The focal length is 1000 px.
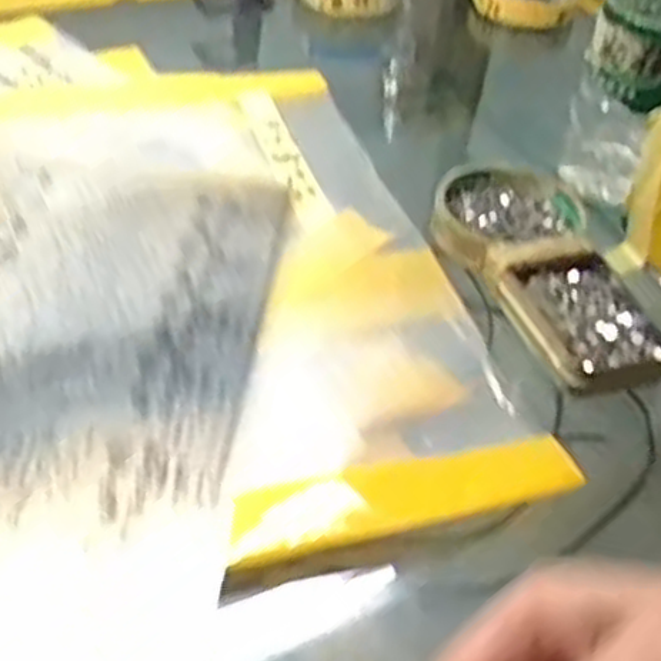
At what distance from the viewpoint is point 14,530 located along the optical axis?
0.376 metres

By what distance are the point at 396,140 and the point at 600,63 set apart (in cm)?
44.2

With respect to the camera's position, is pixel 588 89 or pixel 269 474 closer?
pixel 269 474

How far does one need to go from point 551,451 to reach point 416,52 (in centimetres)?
60.7

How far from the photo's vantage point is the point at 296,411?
0.440m

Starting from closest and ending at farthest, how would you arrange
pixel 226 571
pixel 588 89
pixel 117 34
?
pixel 226 571 < pixel 588 89 < pixel 117 34

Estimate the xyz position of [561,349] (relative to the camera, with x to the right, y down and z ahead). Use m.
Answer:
(0.112, 0.009, 0.488)

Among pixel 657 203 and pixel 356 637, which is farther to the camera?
pixel 657 203

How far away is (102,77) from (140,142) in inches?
3.65

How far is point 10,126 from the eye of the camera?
59.6 cm

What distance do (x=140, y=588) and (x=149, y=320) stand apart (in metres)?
0.148

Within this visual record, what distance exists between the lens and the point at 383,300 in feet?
1.676

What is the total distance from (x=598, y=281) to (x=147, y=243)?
0.242 meters

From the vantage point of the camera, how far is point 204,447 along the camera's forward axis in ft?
1.364

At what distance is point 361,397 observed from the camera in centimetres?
45.7

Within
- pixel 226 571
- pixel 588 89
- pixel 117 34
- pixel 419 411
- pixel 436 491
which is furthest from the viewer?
pixel 117 34

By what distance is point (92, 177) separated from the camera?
1.843 feet

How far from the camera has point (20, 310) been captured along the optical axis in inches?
18.42

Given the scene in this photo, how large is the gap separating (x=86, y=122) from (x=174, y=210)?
0.100 metres

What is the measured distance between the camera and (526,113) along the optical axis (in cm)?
97.6

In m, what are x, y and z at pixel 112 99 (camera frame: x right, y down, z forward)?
(-0.138, -0.145, 0.634)

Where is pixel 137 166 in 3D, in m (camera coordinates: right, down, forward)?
(-0.111, -0.094, 0.578)

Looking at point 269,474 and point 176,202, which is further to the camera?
point 176,202
